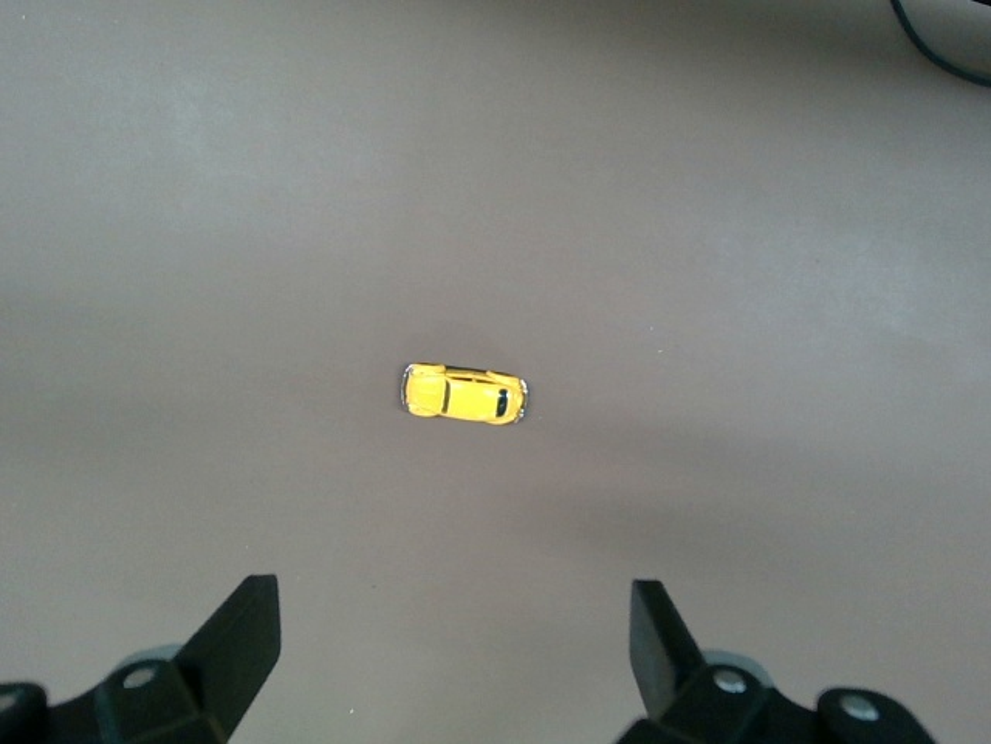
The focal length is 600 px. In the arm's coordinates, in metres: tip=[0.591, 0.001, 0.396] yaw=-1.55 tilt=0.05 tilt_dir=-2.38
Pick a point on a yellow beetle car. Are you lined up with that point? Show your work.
Yellow beetle car: at (462, 394)
Going straight down, the gripper lands at: (468, 377)
Offset right in the image ≈ -0.005 m
Offset up in the image ≈ -0.014 m
Image right, in the arm's axes = (cos(yaw), sin(yaw)) = (cos(-1.55), sin(-1.55)) = (0.021, -1.000)
Image up, in the arm's axes = (-sin(yaw), cos(yaw)) = (1.000, 0.021)
Move = offset right · image right + offset up · image up = -0.005 · (0.021, -1.000) + (-0.014) · (1.000, 0.021) = (-0.014, 0.005) m
New position = tip + move = (0.591, 0.001) + (-0.014, 0.005) = (0.577, 0.006) m
Distance to move = √((-0.014)² + 0.005²) = 0.015 m
Lined up (within 0.02 m)? 0.015 < 0.02, so yes
